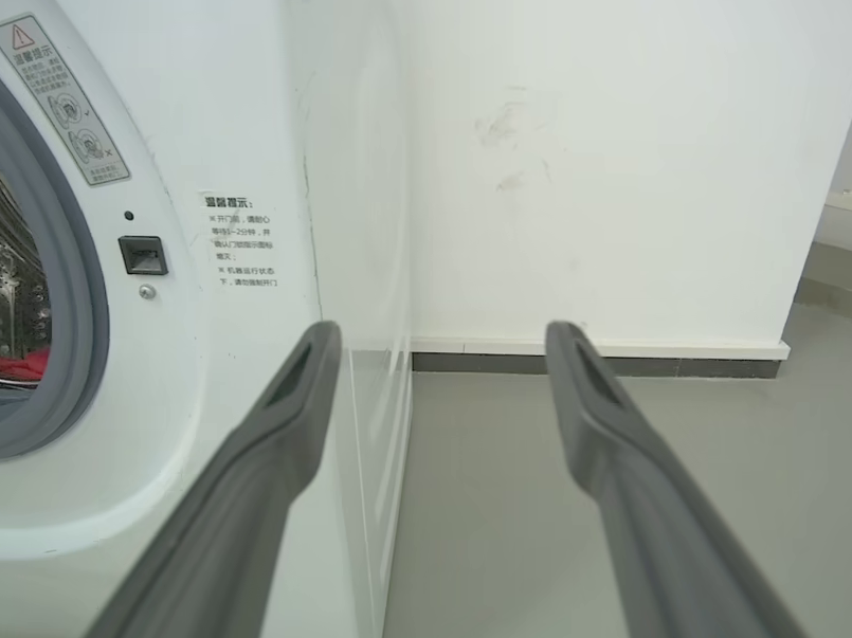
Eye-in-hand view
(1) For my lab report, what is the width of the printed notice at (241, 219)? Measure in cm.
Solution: 3.2 centimetres
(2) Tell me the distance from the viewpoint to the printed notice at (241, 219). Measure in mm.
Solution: 252 millimetres
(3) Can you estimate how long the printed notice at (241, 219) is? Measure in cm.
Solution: 4.7 centimetres
